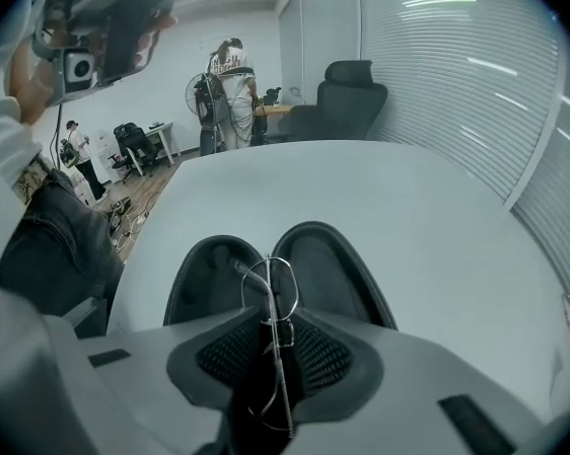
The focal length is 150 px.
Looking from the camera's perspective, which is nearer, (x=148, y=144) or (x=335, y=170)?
(x=335, y=170)

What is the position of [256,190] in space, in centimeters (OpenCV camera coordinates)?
(-4.7, -6.2, 24.5)

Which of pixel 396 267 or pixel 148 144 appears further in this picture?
pixel 148 144

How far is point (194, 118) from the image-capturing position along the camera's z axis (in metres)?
2.148

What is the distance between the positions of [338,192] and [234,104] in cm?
137.2

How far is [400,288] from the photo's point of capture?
0.408 ft

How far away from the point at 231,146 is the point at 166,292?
4.809 ft

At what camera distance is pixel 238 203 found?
0.727ft

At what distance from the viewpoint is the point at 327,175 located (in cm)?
27.5

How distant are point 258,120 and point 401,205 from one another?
1776 millimetres

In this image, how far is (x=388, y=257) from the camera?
149 mm

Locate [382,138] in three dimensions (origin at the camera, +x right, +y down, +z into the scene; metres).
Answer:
(0.604, -0.550, 0.778)

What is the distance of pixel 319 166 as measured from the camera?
0.305 meters

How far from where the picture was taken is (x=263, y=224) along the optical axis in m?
0.189

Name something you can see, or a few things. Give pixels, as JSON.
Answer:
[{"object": "case", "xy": [325, 264]}]

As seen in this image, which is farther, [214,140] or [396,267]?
[214,140]

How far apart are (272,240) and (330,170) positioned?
0.671 ft

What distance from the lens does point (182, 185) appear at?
26.9cm
